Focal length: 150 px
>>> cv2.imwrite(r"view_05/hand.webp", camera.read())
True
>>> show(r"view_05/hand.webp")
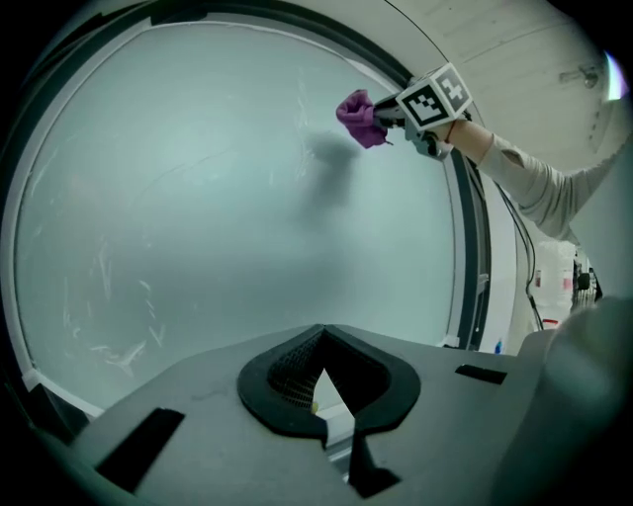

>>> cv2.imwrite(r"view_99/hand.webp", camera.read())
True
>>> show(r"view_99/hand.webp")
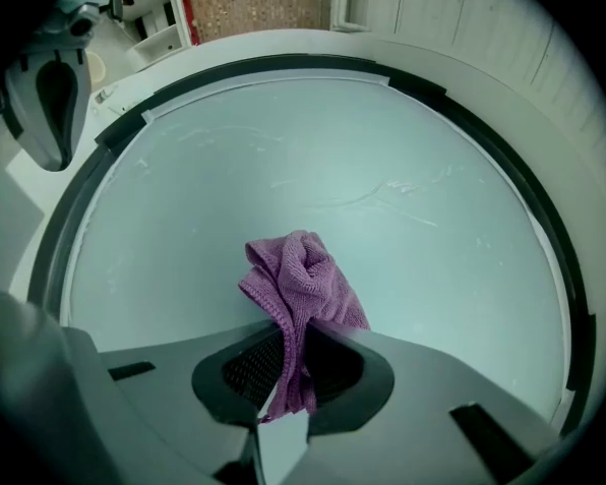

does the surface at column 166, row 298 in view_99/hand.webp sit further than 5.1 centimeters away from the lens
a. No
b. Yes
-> b
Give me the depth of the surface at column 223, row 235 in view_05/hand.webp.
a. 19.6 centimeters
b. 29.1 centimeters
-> a
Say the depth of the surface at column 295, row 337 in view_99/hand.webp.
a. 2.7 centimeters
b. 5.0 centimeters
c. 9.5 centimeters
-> c
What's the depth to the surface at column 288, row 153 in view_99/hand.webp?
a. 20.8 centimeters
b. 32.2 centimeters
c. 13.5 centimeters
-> a
